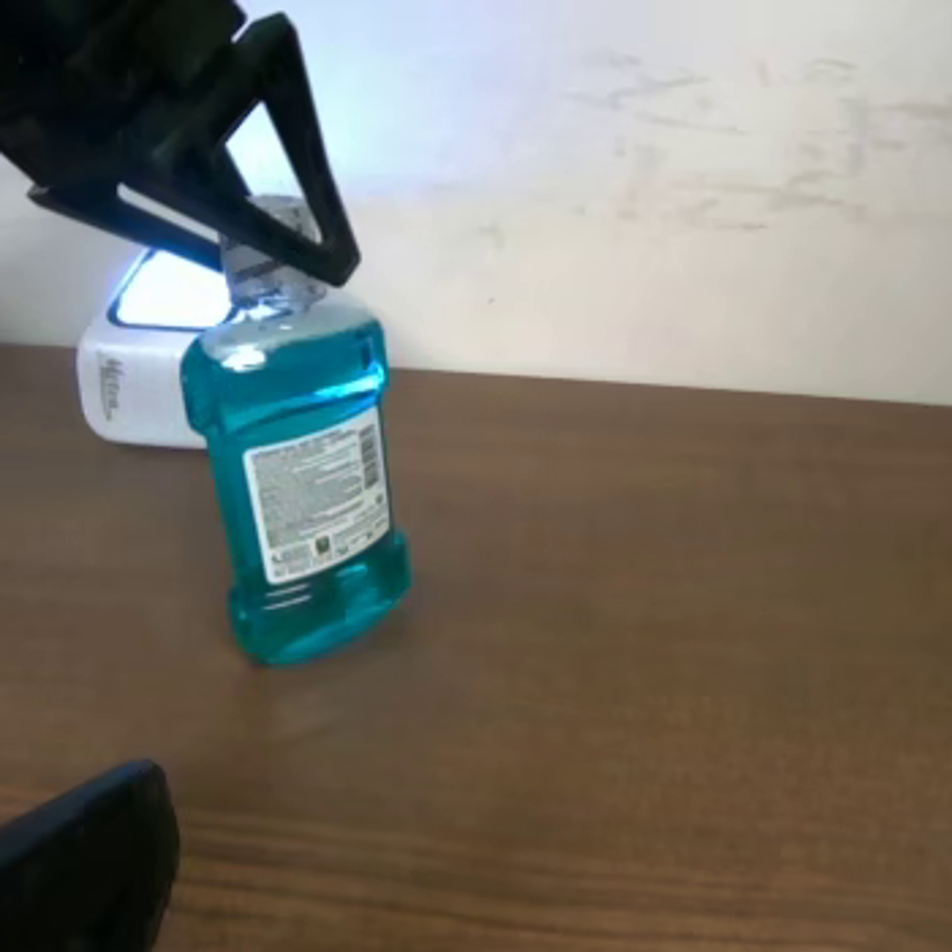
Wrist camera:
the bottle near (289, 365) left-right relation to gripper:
left
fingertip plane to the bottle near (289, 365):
8.7 in
